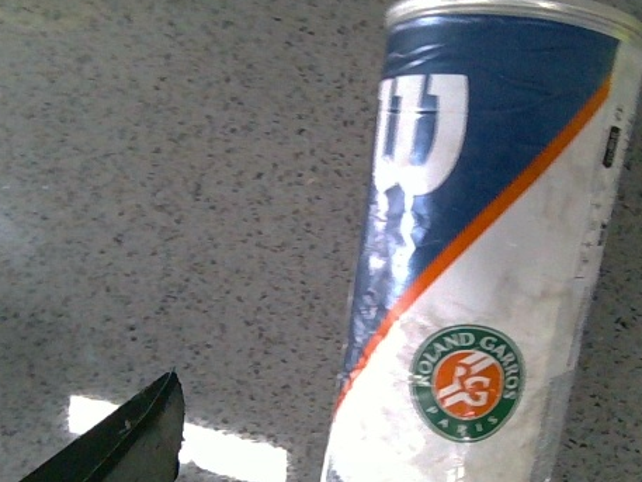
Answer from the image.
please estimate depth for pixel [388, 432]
Pixel [388, 432] sits about 14.5 cm away.

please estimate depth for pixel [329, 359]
Pixel [329, 359] sits about 23.1 cm away.

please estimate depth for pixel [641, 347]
Pixel [641, 347] sits about 18.5 cm away.

